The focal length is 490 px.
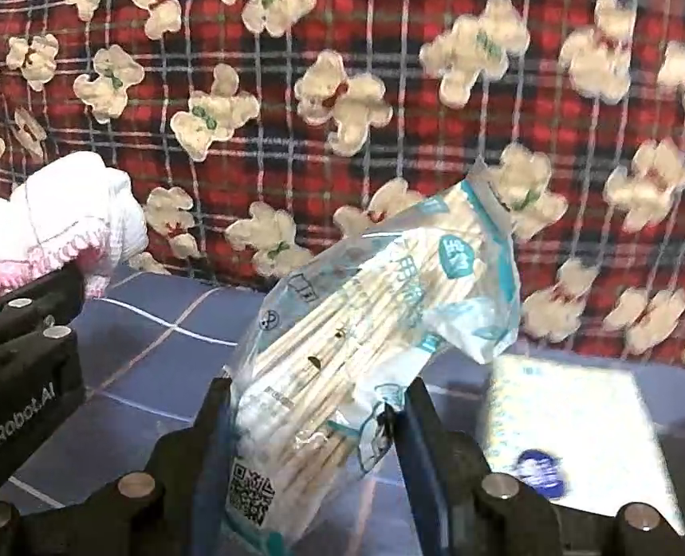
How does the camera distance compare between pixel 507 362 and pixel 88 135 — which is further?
pixel 88 135

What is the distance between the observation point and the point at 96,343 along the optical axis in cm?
32.0

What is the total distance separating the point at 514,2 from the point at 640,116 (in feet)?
0.408

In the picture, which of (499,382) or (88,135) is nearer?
(499,382)

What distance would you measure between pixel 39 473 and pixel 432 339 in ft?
0.690

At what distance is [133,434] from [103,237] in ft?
0.464

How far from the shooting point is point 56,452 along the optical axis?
217 millimetres

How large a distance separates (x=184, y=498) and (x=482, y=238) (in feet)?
0.313

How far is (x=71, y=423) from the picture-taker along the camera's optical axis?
0.240 meters

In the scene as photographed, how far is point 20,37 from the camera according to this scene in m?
0.360

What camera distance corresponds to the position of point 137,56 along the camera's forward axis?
1.150ft

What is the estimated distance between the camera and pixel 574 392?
23.1 cm

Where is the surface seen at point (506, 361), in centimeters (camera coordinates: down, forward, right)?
(4.7, 26.0, 9.2)

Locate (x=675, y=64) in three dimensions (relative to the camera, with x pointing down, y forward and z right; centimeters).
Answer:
(-15.5, 27.7, 25.0)

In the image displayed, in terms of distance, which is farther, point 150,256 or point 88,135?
point 150,256

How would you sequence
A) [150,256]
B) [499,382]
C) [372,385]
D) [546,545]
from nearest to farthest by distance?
[546,545]
[372,385]
[499,382]
[150,256]

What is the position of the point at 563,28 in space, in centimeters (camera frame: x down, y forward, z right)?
(-17.2, 28.5, 15.6)

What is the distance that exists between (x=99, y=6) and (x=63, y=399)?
386 mm

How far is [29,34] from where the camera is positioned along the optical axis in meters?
0.359

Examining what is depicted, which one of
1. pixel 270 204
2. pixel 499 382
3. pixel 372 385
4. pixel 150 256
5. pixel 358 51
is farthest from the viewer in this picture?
pixel 150 256

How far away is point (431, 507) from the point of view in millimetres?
80

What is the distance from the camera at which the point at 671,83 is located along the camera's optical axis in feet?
0.929

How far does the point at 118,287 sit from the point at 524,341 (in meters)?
0.356
